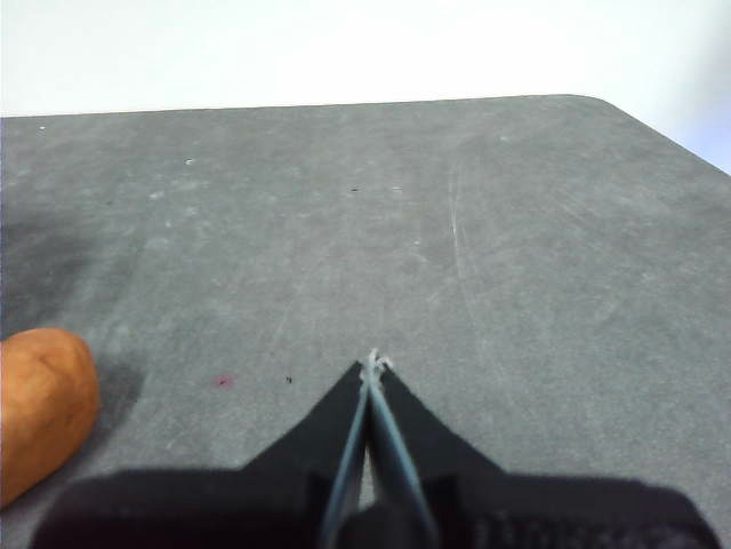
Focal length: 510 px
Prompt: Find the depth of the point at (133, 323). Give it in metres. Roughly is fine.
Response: 0.33 m

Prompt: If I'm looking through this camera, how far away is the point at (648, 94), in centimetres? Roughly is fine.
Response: 75 cm

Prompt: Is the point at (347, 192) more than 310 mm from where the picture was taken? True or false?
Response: True

